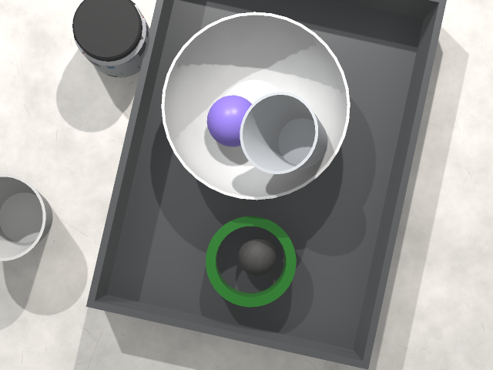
The bowl seen at x=250, y=73 lies at roughly 35 inches from the camera.
The surface at x=28, y=239 lies at roughly 35 inches from the camera.
The ball seen at x=227, y=119 lies at roughly 33 inches from the camera.
The cup seen at x=282, y=134 lies at roughly 34 inches from the camera.
The surface at x=249, y=102 lies at roughly 33 inches from the camera.
The surface at x=390, y=153 lies at roughly 35 inches from the camera.
